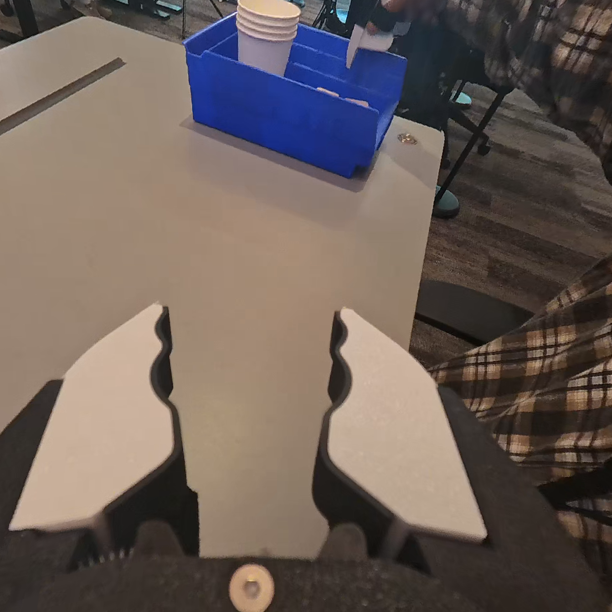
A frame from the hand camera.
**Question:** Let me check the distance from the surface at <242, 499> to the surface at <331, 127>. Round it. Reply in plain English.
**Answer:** About 47 cm.

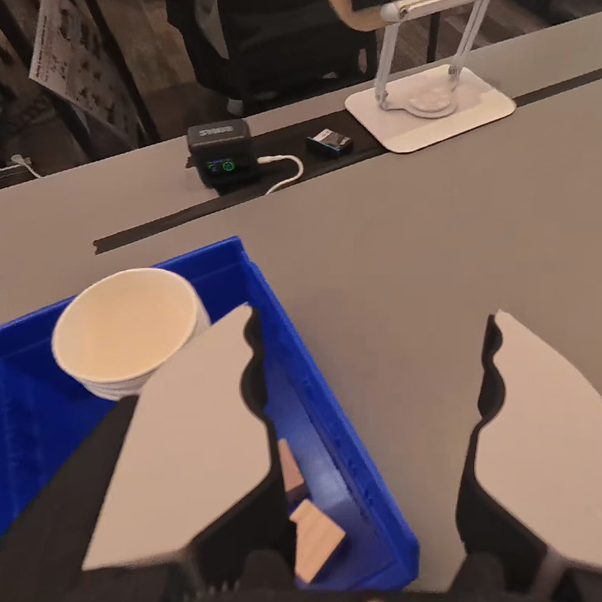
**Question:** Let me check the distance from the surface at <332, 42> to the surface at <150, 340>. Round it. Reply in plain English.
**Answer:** About 141 cm.

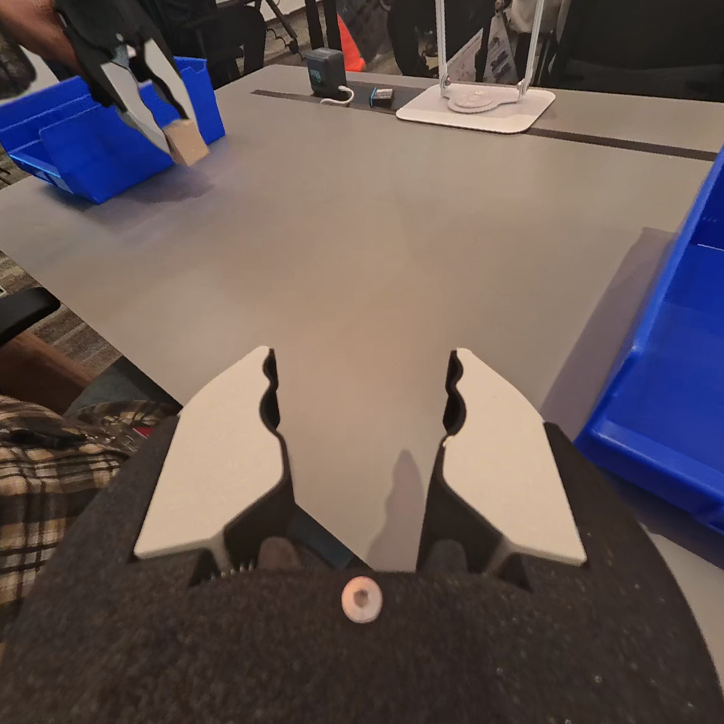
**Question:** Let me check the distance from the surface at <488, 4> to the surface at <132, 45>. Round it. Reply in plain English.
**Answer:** About 189 cm.

